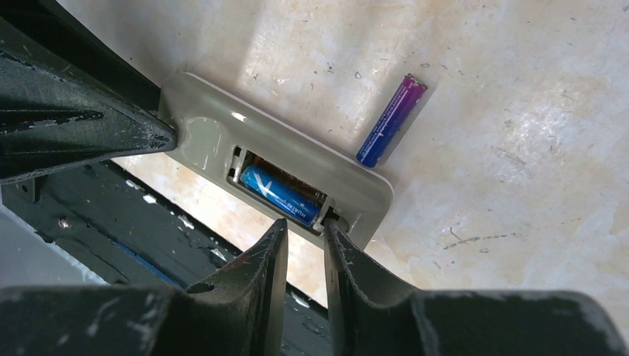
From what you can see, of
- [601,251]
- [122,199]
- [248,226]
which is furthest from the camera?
[122,199]

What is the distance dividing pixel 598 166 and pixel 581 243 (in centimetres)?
3.5

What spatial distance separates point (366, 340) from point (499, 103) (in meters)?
0.12

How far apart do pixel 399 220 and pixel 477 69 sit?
0.08 meters

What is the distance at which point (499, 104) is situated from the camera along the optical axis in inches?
5.07

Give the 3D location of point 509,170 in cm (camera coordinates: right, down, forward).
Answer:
(8.4, -0.4, 13.6)

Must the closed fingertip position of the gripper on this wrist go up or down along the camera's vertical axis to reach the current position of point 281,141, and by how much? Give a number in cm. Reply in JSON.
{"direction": "up", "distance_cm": 3.9}

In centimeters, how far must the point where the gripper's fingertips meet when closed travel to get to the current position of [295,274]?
6.8

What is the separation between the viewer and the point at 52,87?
12.1 centimetres

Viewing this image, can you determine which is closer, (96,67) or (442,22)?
(442,22)

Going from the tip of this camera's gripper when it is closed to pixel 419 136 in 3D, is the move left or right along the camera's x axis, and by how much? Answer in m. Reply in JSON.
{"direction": "right", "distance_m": 0.051}

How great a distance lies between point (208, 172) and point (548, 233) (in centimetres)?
16.4

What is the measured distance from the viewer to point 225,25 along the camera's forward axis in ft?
0.52

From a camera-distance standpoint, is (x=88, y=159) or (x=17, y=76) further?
(x=88, y=159)

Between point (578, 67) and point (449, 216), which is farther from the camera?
point (449, 216)

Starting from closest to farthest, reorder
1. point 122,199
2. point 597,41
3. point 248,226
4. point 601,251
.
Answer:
point 597,41
point 601,251
point 248,226
point 122,199

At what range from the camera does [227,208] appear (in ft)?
0.67

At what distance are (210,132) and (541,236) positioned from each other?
0.16 metres

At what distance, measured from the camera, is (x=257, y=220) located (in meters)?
0.20

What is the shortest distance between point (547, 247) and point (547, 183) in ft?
0.10

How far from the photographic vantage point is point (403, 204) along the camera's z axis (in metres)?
0.16

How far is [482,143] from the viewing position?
0.14 m

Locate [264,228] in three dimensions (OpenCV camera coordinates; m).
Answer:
(-0.031, 0.030, 0.198)

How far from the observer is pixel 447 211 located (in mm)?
153

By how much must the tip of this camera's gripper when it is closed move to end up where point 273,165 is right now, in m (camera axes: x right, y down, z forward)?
(-0.016, -0.028, 0.007)

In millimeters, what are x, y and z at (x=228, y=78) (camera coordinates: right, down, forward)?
(-45, -54, 168)

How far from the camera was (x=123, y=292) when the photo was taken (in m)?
0.03
